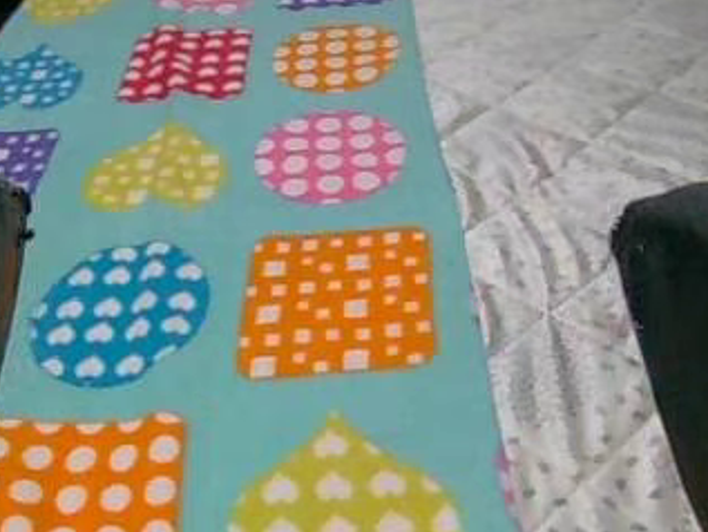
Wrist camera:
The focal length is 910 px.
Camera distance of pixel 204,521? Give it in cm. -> ~53.2 centimeters
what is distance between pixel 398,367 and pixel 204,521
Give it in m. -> ~0.159 meters
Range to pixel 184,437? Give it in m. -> ~0.576 meters
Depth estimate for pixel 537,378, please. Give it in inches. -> ~23.7 inches
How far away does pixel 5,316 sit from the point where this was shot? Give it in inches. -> ~3.8 inches
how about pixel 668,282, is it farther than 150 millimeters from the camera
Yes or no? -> No
